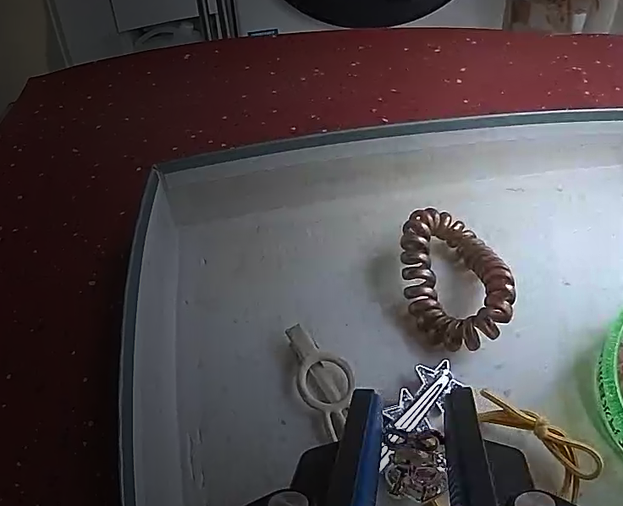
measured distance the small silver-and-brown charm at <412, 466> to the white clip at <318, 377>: 0.045 m
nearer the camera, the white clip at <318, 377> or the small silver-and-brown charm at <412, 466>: the small silver-and-brown charm
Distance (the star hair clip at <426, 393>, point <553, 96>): 0.219 m
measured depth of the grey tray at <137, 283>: 0.173 m
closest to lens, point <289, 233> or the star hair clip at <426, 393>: the star hair clip at <426, 393>
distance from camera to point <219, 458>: 0.160 m
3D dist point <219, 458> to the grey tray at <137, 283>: 0.064 m
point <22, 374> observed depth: 0.194 m
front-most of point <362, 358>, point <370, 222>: point <362, 358>
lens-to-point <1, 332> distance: 0.209 m
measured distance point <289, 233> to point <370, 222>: 0.034 m
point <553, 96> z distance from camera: 0.285 m
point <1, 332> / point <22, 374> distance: 0.029 m
